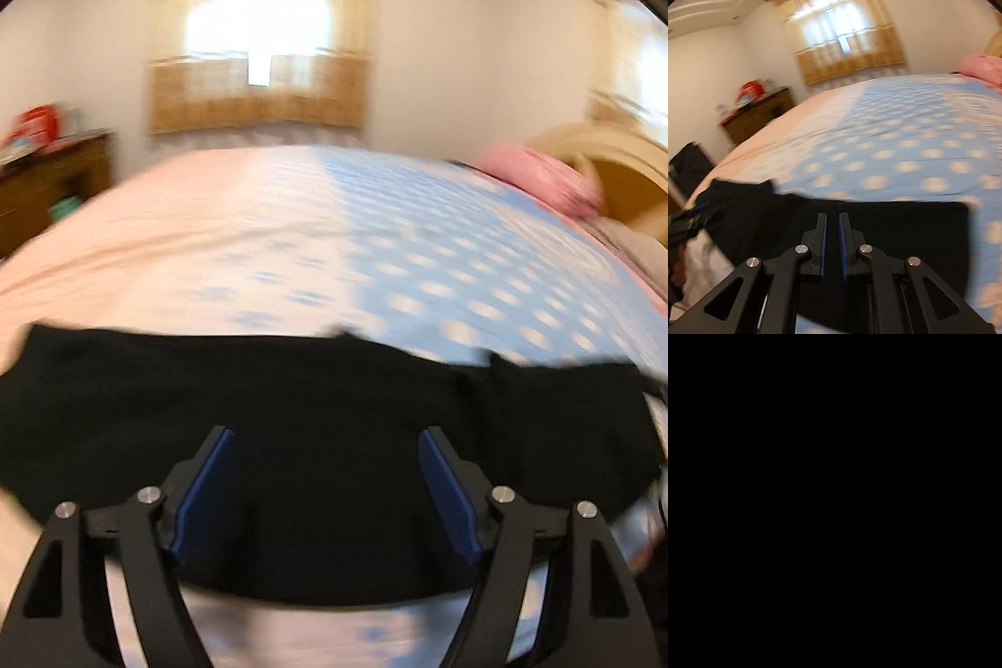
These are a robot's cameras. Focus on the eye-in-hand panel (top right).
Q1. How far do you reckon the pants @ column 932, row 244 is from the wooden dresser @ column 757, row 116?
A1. 224.4 cm

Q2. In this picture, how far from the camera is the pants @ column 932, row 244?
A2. 11.9 cm

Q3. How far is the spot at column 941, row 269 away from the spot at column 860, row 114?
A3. 48.7 cm

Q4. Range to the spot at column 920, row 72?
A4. 166.1 cm

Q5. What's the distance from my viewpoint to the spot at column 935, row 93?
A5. 50.7 cm

